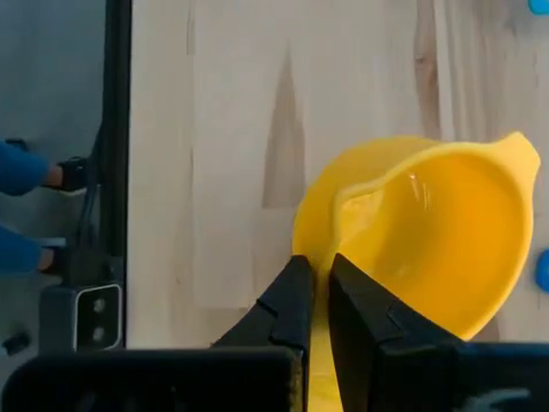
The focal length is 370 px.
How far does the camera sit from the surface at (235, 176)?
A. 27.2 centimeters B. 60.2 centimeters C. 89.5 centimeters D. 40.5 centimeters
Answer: A.
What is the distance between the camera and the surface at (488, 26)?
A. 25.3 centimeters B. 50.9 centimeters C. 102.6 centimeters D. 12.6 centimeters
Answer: A.
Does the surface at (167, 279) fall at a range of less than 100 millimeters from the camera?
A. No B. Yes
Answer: A.
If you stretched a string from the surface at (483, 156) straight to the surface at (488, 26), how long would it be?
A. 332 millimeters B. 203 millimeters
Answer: B.
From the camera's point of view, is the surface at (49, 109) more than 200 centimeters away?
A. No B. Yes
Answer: A.
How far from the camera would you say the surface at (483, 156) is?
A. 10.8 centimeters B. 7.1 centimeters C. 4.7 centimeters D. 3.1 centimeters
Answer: A.
